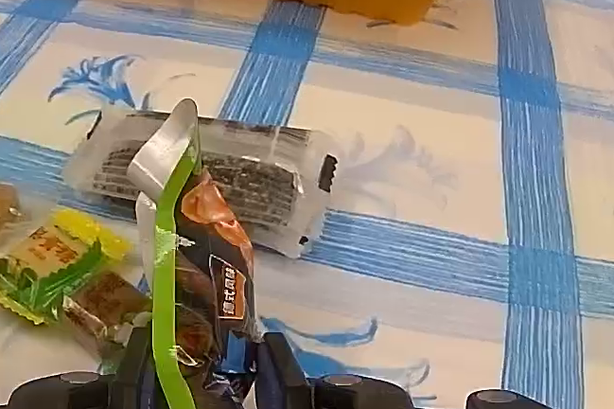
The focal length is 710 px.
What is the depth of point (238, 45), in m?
0.32
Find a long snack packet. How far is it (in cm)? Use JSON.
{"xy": [196, 248], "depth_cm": 14.2}
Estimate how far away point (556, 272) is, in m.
0.22
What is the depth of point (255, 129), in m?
0.24
